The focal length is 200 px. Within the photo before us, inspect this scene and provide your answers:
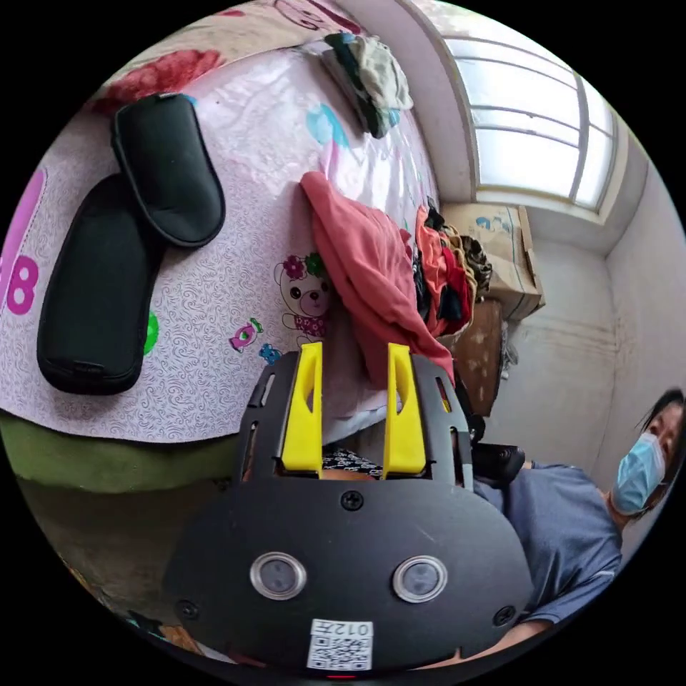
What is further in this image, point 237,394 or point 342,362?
point 342,362

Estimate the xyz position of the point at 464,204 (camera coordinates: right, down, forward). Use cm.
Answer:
(144.4, -176.5, 179.6)

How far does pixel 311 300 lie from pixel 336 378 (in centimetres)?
15.4

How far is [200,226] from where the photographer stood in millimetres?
144

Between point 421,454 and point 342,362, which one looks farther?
point 342,362

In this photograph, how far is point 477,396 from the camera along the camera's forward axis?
1561 millimetres

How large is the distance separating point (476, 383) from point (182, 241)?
201.5 centimetres

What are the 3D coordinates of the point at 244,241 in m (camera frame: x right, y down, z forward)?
(-0.120, -0.128, 0.201)

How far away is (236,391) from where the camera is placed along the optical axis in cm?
21.8

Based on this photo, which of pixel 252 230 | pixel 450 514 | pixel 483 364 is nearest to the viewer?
pixel 450 514

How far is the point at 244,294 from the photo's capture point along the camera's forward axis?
215 mm

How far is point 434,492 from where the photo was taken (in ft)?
0.15

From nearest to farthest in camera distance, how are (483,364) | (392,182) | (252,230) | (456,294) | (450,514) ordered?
(450,514)
(252,230)
(392,182)
(456,294)
(483,364)

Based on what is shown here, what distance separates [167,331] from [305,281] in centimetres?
20.2

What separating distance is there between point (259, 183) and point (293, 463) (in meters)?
0.30

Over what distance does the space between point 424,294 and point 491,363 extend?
1183 mm

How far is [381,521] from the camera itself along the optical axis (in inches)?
1.64

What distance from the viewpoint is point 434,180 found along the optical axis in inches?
62.72

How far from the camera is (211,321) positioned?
0.593 feet

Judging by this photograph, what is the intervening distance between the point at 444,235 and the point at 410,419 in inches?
52.07

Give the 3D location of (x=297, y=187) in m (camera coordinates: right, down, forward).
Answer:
(-0.074, -0.251, 0.246)

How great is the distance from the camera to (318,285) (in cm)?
31.0

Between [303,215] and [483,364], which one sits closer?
[303,215]
